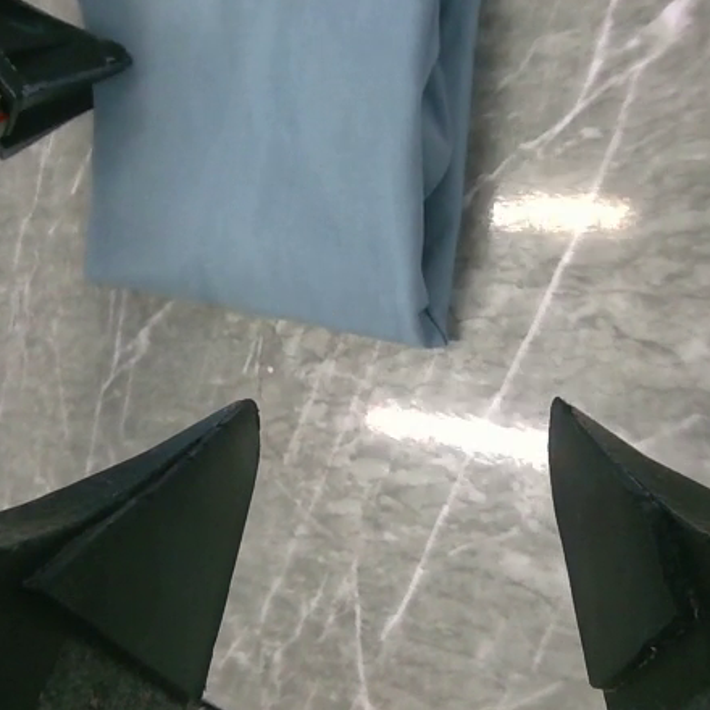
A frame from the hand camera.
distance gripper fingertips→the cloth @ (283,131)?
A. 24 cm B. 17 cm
A.
